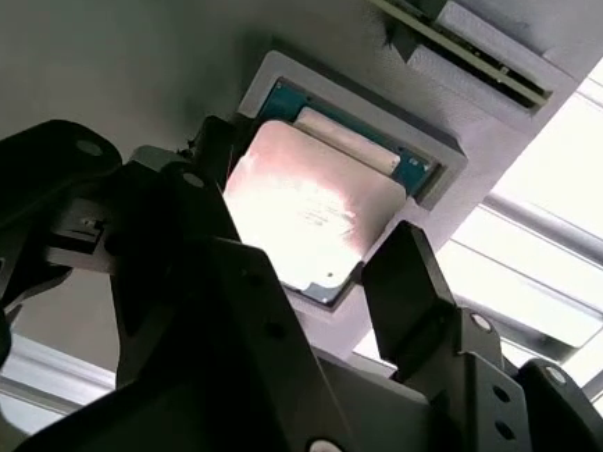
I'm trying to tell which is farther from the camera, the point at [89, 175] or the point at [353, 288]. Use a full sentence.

Checking the point at [89, 175] against the point at [353, 288], the farther from the camera turns out to be the point at [353, 288].

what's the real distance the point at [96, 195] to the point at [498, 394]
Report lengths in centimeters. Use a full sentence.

A string stretched from the point at [96, 195] to the point at [498, 394] would measure 7.8 cm.

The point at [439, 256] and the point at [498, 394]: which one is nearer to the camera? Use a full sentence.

In the depth comparison of the point at [439, 256] and the point at [498, 394], the closer one is the point at [498, 394].

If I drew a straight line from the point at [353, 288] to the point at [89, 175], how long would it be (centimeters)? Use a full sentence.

The point at [353, 288] and the point at [89, 175] are 8.9 cm apart.

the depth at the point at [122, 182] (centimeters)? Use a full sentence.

In camera coordinates, the point at [122, 182] has a depth of 10.2 cm.

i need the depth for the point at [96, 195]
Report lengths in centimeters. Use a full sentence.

The estimated depth of the point at [96, 195] from the camera is 9.7 cm.

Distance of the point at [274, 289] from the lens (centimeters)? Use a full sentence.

Relative to the camera, the point at [274, 289] sits at a depth of 8.7 cm.

